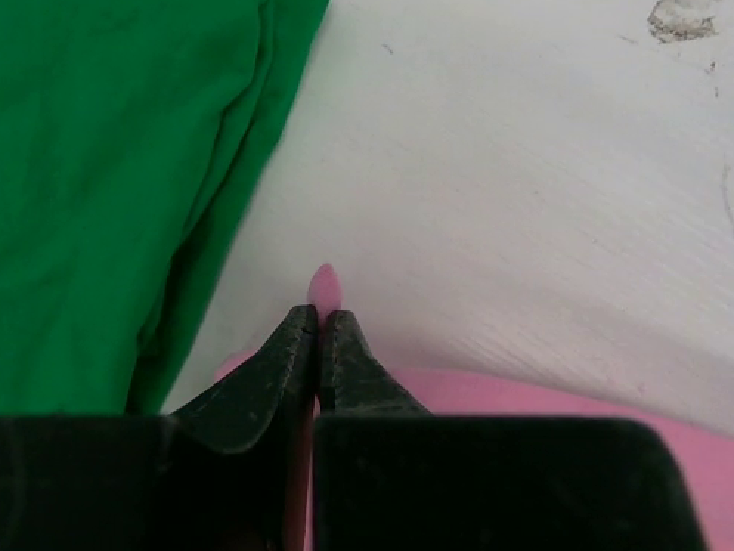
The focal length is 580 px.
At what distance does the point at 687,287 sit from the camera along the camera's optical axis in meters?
0.23

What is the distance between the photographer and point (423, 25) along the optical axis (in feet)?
0.82

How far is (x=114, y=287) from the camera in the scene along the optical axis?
20.3 cm

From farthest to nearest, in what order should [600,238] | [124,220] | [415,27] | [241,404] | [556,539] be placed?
[415,27] > [600,238] > [124,220] > [241,404] > [556,539]

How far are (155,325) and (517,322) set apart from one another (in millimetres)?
138

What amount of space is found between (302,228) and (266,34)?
7.7 centimetres

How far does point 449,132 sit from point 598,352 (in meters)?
0.11

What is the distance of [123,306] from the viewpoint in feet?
0.66

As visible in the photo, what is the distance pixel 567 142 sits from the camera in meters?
0.24

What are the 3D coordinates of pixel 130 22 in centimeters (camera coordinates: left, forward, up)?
(8.8, 20.9, 9.4)

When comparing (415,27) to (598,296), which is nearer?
(598,296)

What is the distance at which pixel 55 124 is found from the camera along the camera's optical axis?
220mm

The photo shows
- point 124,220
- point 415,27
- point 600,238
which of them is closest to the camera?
point 124,220

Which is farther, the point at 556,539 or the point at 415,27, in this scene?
the point at 415,27

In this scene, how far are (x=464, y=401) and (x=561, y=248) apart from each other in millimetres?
71

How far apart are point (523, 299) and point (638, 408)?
5.7 centimetres

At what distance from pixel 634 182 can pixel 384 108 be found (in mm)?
106

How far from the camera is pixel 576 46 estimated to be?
244 millimetres

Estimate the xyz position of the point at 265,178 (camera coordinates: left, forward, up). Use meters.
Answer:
(0.044, 0.246, 0.042)

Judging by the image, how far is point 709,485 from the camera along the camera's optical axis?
0.21m

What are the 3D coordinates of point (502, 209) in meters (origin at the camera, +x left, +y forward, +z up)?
(-0.055, 0.236, 0.027)

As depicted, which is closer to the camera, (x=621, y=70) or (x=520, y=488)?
(x=520, y=488)

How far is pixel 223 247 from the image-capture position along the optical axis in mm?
235
